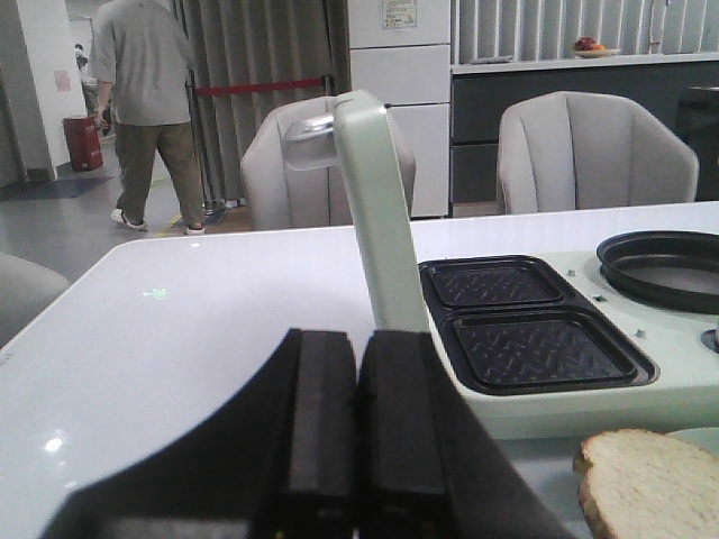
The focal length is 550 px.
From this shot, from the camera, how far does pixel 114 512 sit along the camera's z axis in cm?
6.0

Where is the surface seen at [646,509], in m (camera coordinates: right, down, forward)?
(0.156, 0.144, 0.302)

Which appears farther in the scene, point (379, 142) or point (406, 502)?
point (379, 142)

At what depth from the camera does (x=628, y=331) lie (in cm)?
43.2

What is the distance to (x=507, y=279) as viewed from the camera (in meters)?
0.556

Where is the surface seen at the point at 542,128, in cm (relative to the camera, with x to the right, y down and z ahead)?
(45.9, -29.3, 139.8)

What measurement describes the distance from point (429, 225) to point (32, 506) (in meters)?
0.683

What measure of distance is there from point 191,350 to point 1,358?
0.645ft

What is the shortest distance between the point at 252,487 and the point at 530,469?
0.362 metres

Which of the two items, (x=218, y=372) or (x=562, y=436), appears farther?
(x=218, y=372)

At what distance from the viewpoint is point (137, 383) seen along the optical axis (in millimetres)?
510

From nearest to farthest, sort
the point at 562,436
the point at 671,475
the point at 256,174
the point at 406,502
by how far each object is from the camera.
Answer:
1. the point at 406,502
2. the point at 671,475
3. the point at 562,436
4. the point at 256,174

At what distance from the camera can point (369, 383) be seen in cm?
9.4

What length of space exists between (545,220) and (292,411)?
34.91 inches

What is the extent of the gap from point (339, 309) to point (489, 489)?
1.869 ft

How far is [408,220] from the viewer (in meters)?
0.313

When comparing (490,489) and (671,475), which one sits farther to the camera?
(671,475)

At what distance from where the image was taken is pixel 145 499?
0.062 m

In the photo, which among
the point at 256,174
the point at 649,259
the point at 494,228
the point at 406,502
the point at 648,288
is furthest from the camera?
the point at 256,174

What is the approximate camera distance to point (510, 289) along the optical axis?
0.531 m

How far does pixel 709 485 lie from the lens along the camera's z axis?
1.067 feet

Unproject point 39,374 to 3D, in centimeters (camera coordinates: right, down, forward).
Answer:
(-30.9, 12.5, 53.5)

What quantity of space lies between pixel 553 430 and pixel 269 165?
1.309 metres
